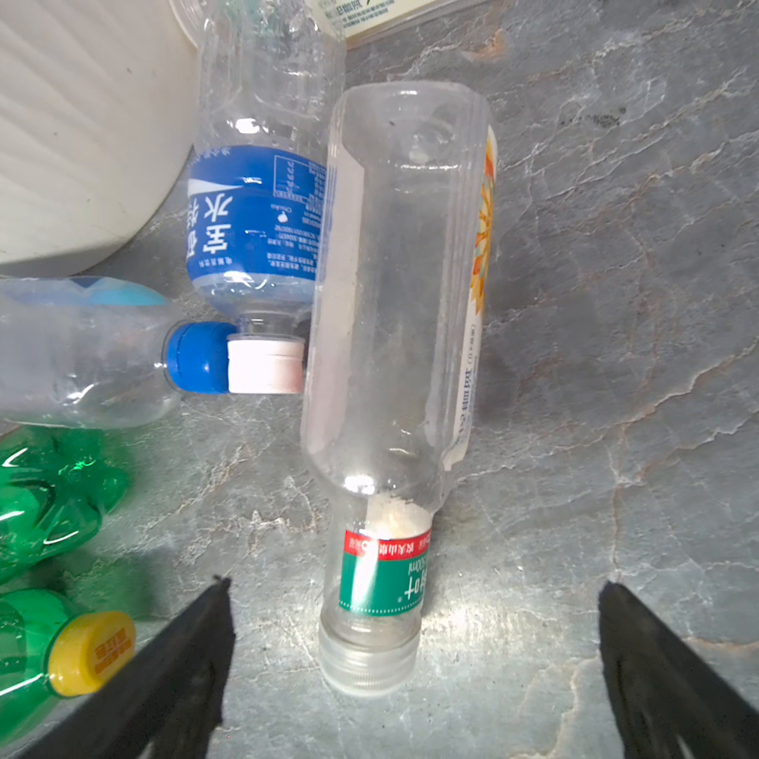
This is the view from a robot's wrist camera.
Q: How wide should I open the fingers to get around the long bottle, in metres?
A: 0.060 metres.
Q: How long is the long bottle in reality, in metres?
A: 0.205 metres.
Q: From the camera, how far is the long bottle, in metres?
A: 0.144 metres.
